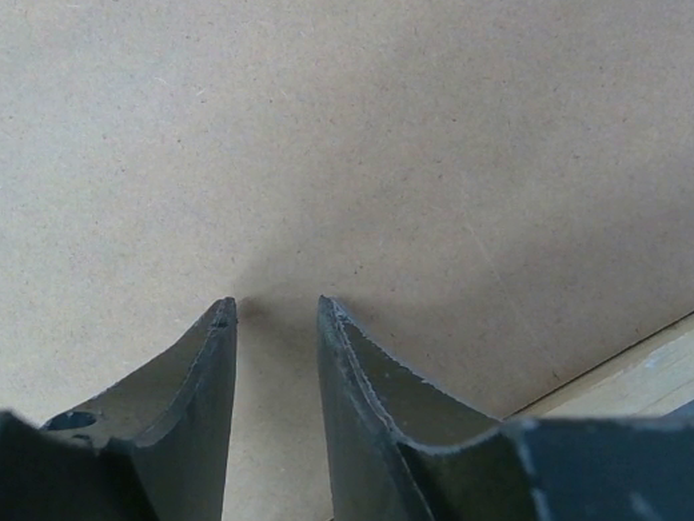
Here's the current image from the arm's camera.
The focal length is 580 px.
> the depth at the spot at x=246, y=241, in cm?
about 15.1 cm
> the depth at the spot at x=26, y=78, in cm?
about 14.6 cm
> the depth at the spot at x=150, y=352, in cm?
about 15.6 cm
